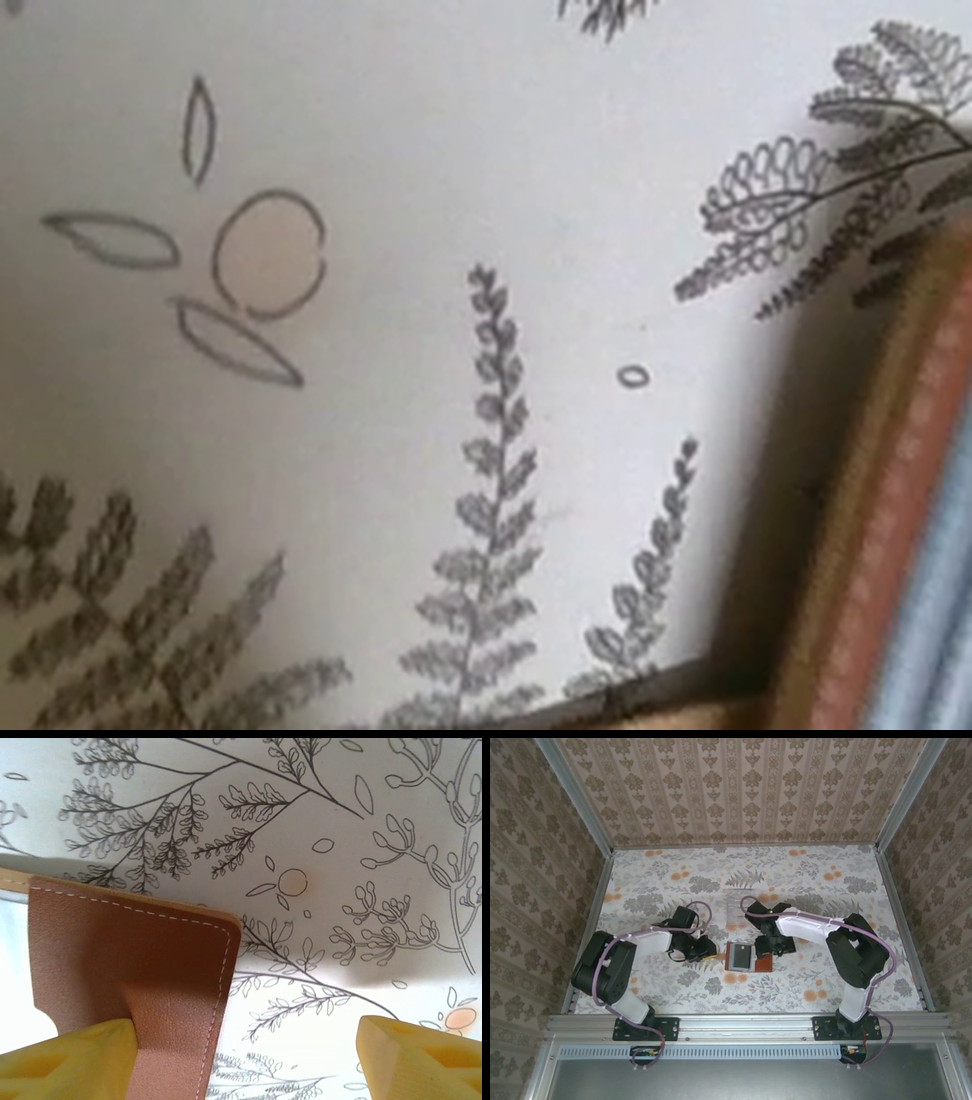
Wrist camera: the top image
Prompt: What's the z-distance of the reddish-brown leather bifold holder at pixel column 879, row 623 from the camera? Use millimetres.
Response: About 114 millimetres.

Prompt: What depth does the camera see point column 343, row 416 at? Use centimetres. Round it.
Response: Around 8 centimetres.

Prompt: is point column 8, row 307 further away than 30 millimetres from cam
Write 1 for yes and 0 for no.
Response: 1

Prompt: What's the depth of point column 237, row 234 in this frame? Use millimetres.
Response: I'd estimate 74 millimetres.

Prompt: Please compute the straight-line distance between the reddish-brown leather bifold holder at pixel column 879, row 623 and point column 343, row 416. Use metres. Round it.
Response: Roughly 0.05 metres in a straight line.

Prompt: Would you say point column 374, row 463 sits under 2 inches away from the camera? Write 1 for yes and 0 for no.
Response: 0

